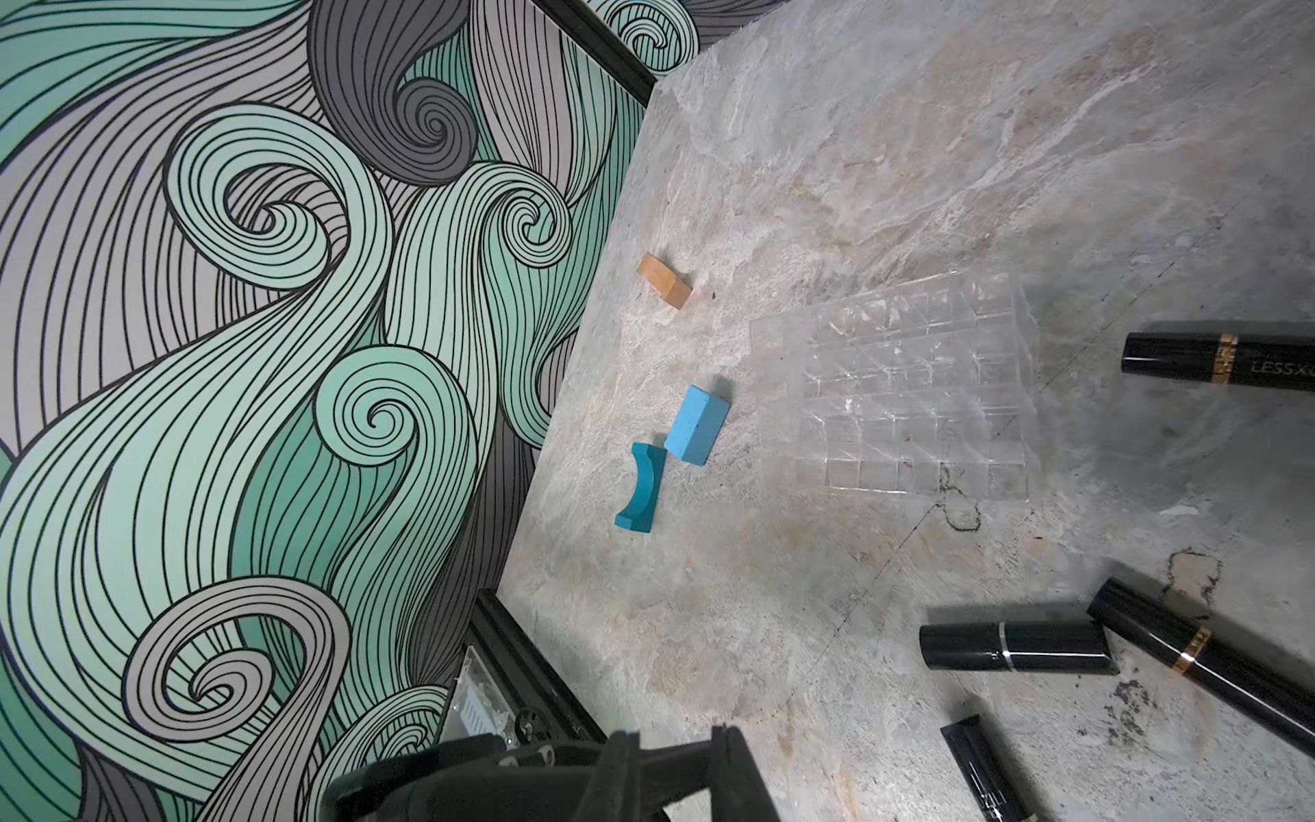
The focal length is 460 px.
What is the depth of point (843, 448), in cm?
30.2
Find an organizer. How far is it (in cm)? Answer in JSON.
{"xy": [897, 372], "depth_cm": 28.6}
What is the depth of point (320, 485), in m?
0.483
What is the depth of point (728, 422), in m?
0.373
